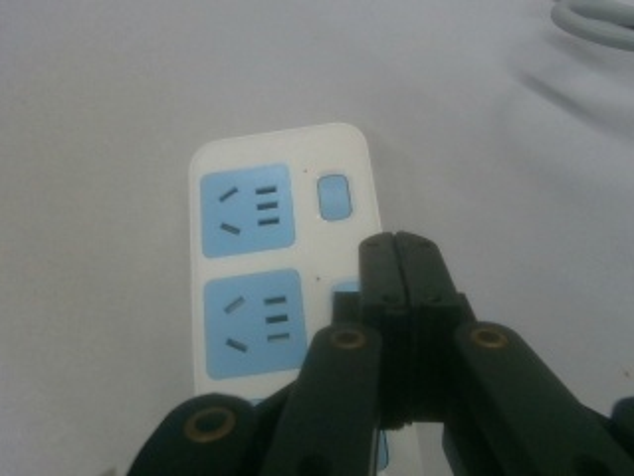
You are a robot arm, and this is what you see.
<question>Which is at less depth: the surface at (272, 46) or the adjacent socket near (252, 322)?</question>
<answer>the adjacent socket near (252, 322)</answer>
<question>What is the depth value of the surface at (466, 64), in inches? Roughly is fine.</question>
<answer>Approximately 8 inches.</answer>
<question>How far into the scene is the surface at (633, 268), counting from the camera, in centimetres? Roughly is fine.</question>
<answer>Around 17 centimetres.</answer>
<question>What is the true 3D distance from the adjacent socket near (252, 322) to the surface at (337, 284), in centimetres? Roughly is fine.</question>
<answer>It comes to 3 centimetres.</answer>
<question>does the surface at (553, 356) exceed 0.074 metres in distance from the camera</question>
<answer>yes</answer>
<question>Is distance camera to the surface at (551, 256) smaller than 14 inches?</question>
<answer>yes</answer>
